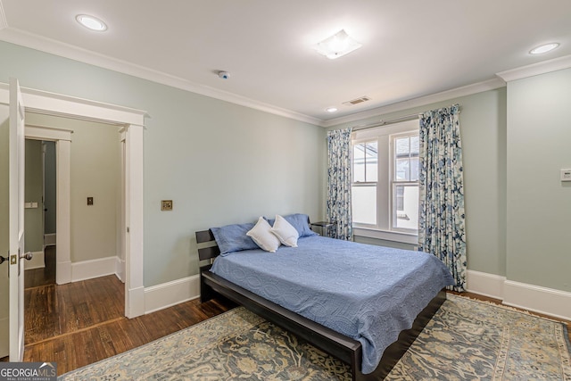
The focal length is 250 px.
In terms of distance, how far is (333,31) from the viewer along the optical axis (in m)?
2.15

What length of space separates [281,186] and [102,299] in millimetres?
2925

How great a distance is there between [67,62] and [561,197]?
5172 mm

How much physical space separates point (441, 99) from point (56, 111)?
4.54 meters

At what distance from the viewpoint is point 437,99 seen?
11.9ft

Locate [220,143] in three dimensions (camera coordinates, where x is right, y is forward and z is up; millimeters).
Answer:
(-903, 3545, 660)

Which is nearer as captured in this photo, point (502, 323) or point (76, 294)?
point (502, 323)

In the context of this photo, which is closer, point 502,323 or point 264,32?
point 264,32

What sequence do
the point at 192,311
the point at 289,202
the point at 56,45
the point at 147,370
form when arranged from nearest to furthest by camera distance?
the point at 147,370 < the point at 56,45 < the point at 192,311 < the point at 289,202

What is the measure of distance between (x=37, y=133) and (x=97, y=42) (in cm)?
215

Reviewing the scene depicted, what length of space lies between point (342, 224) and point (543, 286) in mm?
2650

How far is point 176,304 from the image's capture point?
10.1ft

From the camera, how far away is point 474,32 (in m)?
2.17

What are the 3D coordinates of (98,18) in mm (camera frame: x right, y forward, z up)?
(-1454, 1977, 1340)

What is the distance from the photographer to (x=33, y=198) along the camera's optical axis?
4598 millimetres

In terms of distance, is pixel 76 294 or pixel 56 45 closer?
pixel 56 45

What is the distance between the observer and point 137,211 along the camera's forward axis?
2818 mm

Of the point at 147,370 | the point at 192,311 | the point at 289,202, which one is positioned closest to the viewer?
the point at 147,370

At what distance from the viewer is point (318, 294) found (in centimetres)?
205

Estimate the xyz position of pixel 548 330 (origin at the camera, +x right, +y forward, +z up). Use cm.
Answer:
(250, 242, -133)

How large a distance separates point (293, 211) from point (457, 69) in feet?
9.95

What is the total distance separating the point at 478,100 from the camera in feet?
10.9

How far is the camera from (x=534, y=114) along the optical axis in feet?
9.32
